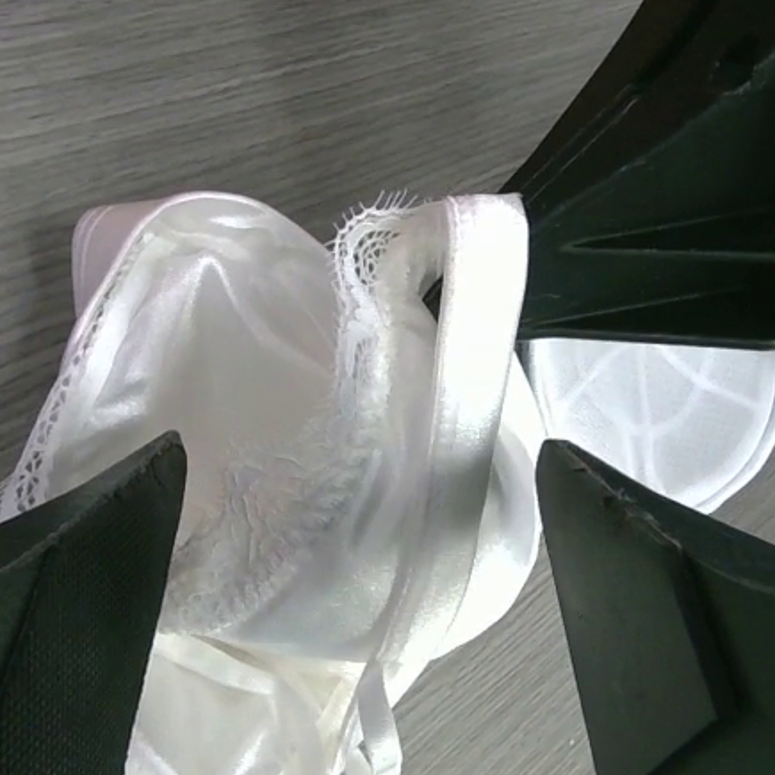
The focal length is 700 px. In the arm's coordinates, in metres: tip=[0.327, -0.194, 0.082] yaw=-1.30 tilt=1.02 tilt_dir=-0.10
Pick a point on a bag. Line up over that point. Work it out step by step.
Bag: at (358, 526)
Going straight down, the gripper lands at: (367, 447)
Gap right in the image ≈ -0.008 m
Gap up in the image ≈ -0.014 m
Image right, in the arm's axes = (cos(yaw), sin(yaw)) = (cos(-1.30), sin(-1.30)) = (0.267, -0.964)
Image up, in the arm's axes = (-sin(yaw), cos(yaw)) = (0.964, 0.267)
Move = gap right × image right + gap up × image up = -0.008 × (0.267, -0.964) + (-0.014) × (0.964, 0.267) = (-0.016, 0.004) m
New position = tip + move = (0.327, -0.194) + (-0.016, 0.004) = (0.311, -0.190) m
Length of the move = √((-0.016)² + 0.004²) = 0.016 m
Lined up before the move (within 0.02 m)? 0.016 < 0.02, so yes
